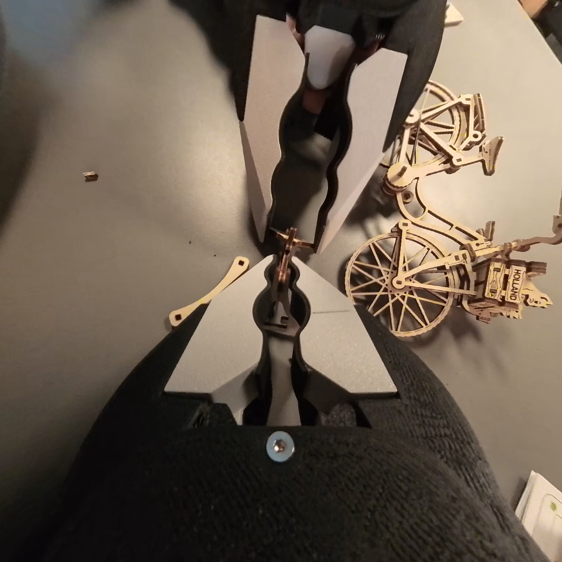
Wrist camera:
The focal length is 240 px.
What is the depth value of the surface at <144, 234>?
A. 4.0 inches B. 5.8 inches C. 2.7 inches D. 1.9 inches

B.

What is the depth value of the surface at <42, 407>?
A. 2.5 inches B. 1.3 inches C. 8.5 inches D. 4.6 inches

D.

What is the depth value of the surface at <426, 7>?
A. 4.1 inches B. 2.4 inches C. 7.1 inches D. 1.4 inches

A.

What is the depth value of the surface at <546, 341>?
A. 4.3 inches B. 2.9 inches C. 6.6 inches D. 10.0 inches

C.

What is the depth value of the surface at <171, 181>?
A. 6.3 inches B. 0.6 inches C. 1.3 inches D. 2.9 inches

A.

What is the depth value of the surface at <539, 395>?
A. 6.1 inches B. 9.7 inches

A.

